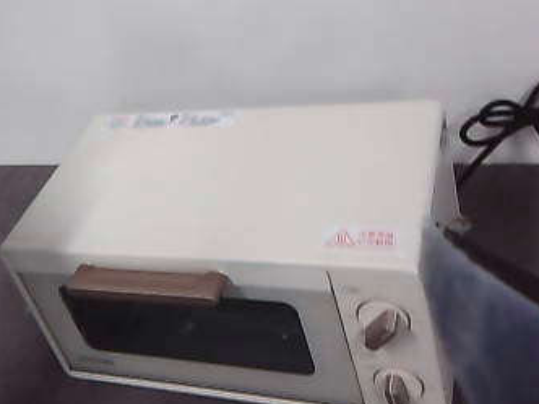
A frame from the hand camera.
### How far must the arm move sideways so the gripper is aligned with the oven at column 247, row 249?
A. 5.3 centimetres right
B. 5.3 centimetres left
A

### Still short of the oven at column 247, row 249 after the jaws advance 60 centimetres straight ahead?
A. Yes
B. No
B

